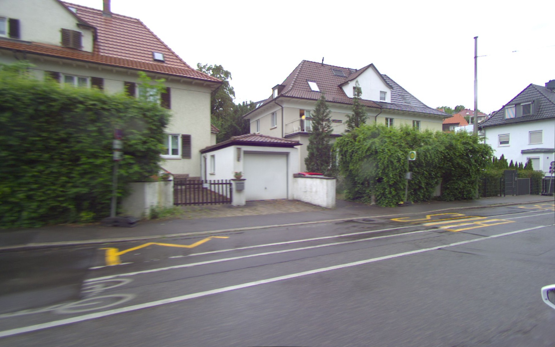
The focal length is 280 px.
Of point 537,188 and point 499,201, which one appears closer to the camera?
point 499,201

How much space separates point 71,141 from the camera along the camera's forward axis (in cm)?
732

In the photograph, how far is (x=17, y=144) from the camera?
683cm

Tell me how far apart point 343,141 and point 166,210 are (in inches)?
357

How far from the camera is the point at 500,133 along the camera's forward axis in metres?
34.4

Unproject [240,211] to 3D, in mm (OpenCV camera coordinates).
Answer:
(-1447, 1253, 10442)

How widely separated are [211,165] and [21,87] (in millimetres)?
10789

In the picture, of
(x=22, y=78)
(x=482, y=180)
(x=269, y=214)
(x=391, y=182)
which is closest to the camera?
(x=22, y=78)

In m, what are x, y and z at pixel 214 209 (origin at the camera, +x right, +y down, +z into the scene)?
(-2.54, 1.25, 11.04)

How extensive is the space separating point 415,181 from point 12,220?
15.4 m

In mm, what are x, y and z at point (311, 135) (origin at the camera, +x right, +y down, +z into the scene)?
(2050, -2513, 18578)

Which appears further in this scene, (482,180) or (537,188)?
(537,188)

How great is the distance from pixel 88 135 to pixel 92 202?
1.76 metres

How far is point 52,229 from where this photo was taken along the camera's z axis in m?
7.27

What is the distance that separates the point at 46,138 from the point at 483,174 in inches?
913

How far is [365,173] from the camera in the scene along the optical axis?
13.8m

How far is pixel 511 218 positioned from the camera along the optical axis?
10.3 metres

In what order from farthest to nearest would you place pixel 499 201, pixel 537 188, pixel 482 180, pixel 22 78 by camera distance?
pixel 537 188 > pixel 482 180 > pixel 499 201 > pixel 22 78

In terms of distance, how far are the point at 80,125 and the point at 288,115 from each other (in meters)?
16.6

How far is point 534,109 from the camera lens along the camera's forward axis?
31362 millimetres

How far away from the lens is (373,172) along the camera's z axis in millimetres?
13388

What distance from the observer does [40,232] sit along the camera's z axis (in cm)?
699
